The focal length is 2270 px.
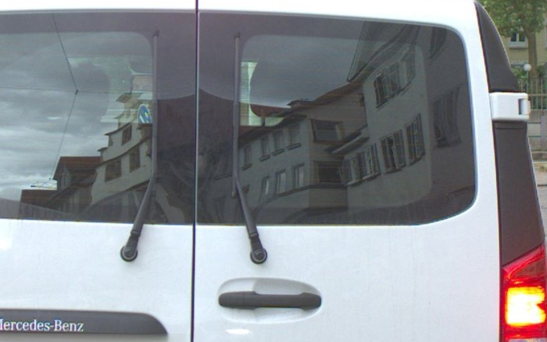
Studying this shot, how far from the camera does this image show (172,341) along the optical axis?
5435 mm

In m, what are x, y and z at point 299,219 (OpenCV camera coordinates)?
(0.06, 0.12, 5.56)

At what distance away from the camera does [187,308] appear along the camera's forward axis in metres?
5.42

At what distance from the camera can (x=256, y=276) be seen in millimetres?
5428

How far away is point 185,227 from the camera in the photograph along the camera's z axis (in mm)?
5453

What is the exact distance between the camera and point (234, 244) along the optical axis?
17.9ft

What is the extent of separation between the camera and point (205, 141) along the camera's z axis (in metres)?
5.41

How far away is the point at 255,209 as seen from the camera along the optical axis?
5.42m

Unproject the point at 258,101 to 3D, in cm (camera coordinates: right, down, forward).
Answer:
(-4, -17, 550)

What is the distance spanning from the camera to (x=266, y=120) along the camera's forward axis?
550 cm

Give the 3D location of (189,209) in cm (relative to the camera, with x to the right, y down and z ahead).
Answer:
(-20, 9, 544)

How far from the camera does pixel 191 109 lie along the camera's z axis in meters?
5.48
